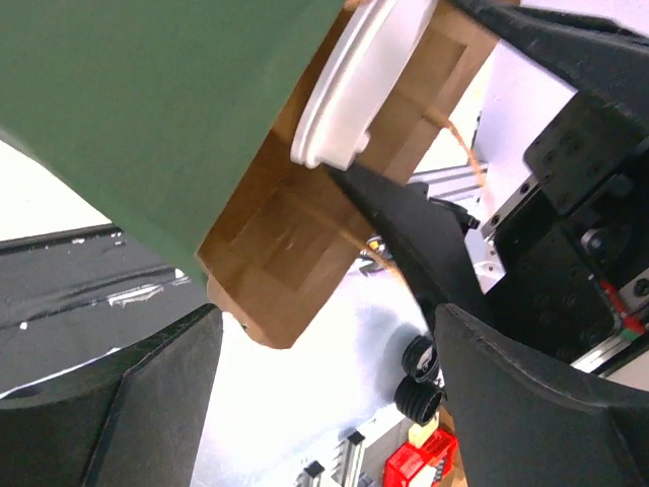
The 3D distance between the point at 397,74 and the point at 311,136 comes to 36 mm.
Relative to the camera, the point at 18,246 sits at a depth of 334 mm.
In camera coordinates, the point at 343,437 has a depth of 826 mm.
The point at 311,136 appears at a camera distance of 150 mm.
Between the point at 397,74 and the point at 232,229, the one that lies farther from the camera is the point at 232,229.
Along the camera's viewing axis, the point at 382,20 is 132 mm out.
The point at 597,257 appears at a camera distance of 149 mm.
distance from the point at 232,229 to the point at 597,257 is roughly 155 mm
